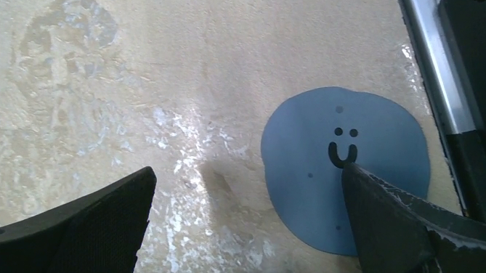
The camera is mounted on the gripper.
The side of the image the grey-blue coaster at [310, 173] must move toward to reach the metal rail at [426, 35] is the right.
In this shot, the vertical image direction of the metal rail at [426, 35] with respect to the grey-blue coaster at [310, 173] is up.
